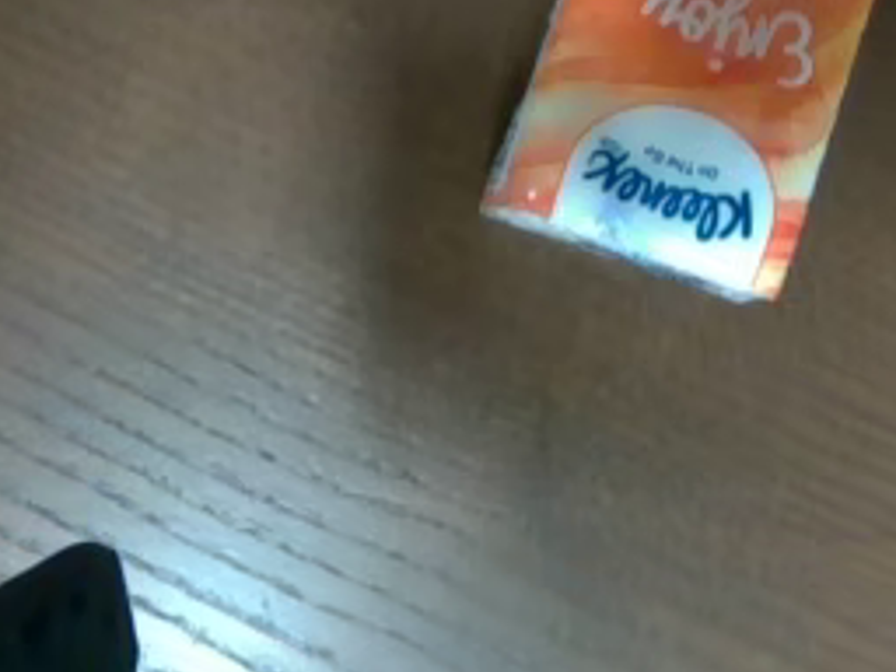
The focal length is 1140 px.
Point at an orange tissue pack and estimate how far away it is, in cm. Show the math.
Location: (673, 120)
Opposite edges: (557, 6), (837, 107)
Span in pixels = √((837 − 557)² + (107 − 6)²) = 298 px
Actual span ≈ 5.1 cm
Depth = focal length × actual span ÷ span in pixels = 1140 × 5.1 ÷ 298 = 19.5 cm
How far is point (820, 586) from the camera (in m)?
0.219
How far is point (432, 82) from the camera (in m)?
0.214
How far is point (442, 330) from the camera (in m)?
0.212
